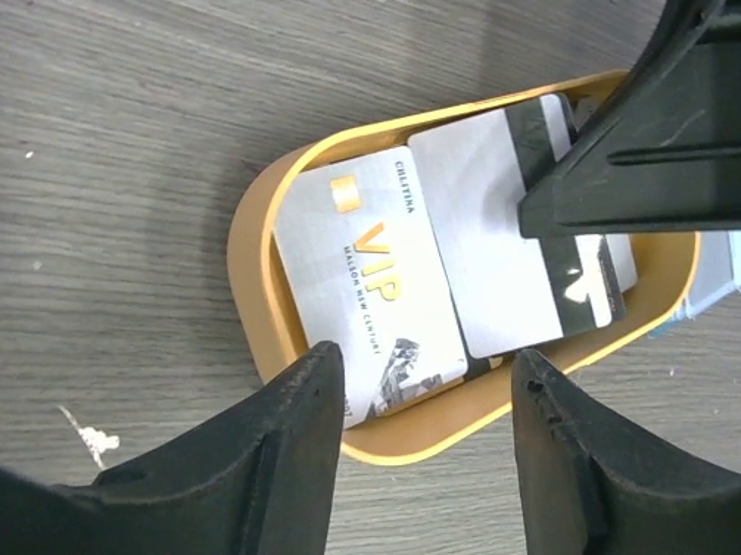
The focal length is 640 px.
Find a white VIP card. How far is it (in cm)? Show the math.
Location: (355, 240)
Endpoints: (334, 163), (403, 404)
Span in the image = √((403 - 334)² + (404 - 163)²) = 251 px
Actual span ≈ 8.5 cm
Depth = focal length × actual span / span in the image = 640 × 8.5 / 251 = 21.7 cm
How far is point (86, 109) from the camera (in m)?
0.179
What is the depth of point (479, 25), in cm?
25.6
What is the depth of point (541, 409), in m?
0.104
